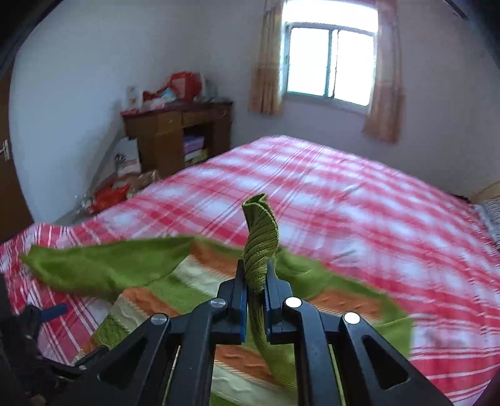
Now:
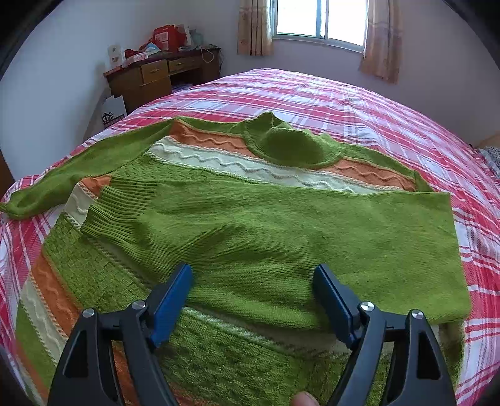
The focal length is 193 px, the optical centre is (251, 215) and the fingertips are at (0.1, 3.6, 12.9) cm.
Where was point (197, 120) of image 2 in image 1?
[212, 240]
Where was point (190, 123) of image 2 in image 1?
[206, 245]
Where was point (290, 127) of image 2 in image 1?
[288, 257]
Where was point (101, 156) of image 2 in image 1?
[130, 257]
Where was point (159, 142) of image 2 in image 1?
[182, 263]
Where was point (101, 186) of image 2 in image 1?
[139, 300]
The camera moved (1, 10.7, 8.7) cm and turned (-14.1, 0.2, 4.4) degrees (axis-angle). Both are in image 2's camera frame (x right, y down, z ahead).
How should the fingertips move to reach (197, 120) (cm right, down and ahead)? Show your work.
Same point in image 1: (212, 240)
Lens distortion: too large to triangulate
Estimated depth ≈ 24.7 cm
Right of the camera ≈ -7.8 cm
Down from the camera ≈ -13.8 cm
From the fingertips = (right, down, depth) - fingertips = (-7.8, -13.8, 24.7) - (0.1, 3.6, 12.9) = (-7.9, -17.4, 11.8) cm
Between the fingers? no
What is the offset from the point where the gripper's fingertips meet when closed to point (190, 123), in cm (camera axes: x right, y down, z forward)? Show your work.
Same point in image 1: (206, 245)
Lens distortion: too large to triangulate
Estimated depth ≈ 24.4 cm
Right of the camera ≈ -8.8 cm
Down from the camera ≈ -13.2 cm
From the fingertips = (right, down, depth) - fingertips = (-8.8, -13.2, 24.4) - (0.1, 3.6, 12.9) = (-8.9, -16.8, 11.5) cm
Between the fingers? no
